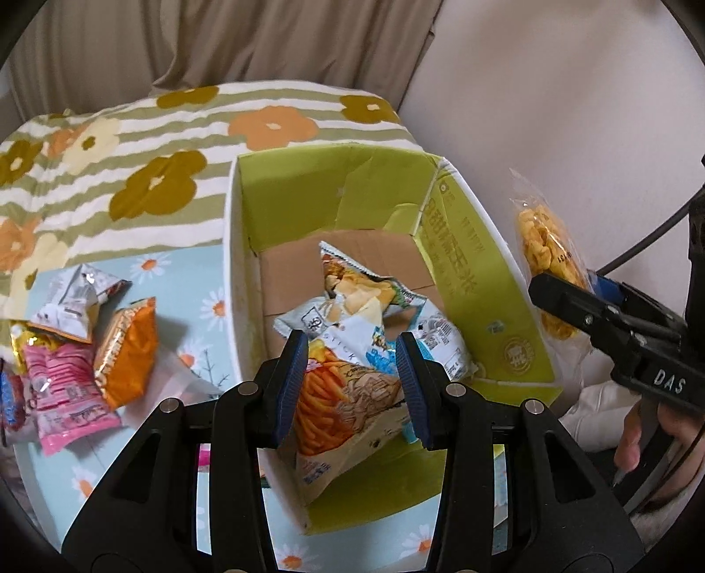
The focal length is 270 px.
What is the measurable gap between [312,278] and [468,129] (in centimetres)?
88.8

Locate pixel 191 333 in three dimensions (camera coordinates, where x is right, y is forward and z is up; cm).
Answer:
(-17.6, 25.4, -7.0)

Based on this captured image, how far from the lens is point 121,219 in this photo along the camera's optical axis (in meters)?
0.466

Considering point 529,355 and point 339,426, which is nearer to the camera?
point 339,426

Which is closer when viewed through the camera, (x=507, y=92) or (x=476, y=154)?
(x=507, y=92)

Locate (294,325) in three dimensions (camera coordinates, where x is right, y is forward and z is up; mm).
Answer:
(-55, 255, -54)

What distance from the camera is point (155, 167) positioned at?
57.2 centimetres

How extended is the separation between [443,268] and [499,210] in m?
0.621

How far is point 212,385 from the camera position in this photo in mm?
230

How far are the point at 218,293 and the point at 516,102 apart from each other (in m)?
0.933

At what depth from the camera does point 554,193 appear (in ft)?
1.927

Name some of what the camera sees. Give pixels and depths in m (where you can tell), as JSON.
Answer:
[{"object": "light blue daisy-print table", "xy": [185, 282], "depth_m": 0.282}, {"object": "green-lined cardboard box", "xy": [476, 264], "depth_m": 0.284}, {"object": "striped floral quilt", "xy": [131, 167], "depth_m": 0.558}, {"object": "silver bag", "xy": [74, 303]}, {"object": "pink bag", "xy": [66, 392]}, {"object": "chip bag", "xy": [357, 290], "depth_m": 0.232}]

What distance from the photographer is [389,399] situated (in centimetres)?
13.9

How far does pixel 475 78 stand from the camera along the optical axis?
73.6 cm

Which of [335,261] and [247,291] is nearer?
[247,291]

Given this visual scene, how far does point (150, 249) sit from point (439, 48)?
50.26 inches

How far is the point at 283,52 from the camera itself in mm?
896

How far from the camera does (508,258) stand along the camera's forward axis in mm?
245
